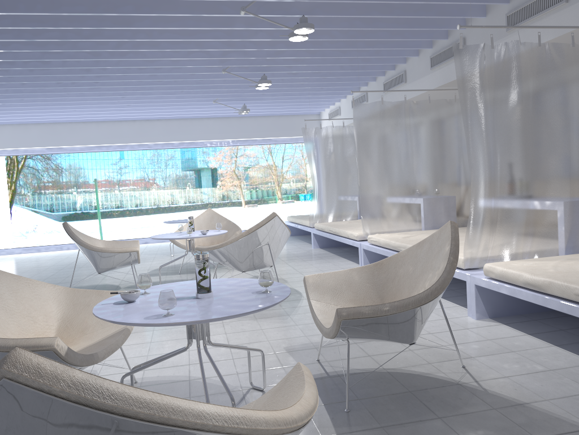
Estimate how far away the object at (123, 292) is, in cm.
212.3
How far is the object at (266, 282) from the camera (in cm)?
215.9
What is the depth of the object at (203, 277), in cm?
213.4
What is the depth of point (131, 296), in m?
2.104
